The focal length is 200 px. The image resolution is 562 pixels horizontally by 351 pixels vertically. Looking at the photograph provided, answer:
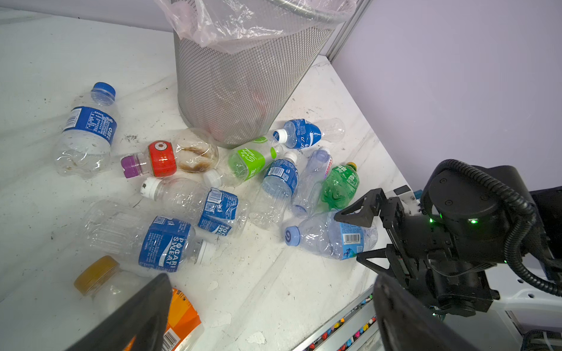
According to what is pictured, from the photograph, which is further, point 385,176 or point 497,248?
point 385,176

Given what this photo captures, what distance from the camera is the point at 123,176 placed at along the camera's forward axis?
0.321 meters

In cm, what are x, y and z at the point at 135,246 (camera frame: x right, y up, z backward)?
(-18.0, -8.2, -24.3)

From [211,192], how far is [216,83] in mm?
154

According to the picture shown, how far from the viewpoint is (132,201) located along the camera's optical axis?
1.020ft

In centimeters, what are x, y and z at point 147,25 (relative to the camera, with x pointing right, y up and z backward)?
(-35.1, 36.7, -50.6)

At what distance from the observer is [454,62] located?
0.559 metres

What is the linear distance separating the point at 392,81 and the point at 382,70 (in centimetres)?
5.7

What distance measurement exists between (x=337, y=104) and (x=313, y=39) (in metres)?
0.465

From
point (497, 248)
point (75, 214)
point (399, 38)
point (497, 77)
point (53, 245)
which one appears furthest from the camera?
point (399, 38)

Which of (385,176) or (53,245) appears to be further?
(385,176)

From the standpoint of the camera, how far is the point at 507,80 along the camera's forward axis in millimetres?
490

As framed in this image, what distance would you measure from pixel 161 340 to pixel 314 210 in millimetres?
352

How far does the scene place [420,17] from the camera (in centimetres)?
59.8

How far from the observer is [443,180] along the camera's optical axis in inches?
9.01

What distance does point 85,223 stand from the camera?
27.4cm

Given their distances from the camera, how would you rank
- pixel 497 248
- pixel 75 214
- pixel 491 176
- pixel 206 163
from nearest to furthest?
1. pixel 491 176
2. pixel 497 248
3. pixel 75 214
4. pixel 206 163

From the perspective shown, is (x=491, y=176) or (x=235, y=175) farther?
(x=235, y=175)

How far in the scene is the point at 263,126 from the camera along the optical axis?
1.336 ft

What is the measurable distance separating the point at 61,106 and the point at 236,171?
0.314 meters

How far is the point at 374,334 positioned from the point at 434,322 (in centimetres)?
40.9

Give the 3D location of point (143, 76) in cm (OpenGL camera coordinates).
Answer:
(-29.7, 20.0, -42.0)

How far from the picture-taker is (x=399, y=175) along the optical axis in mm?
654
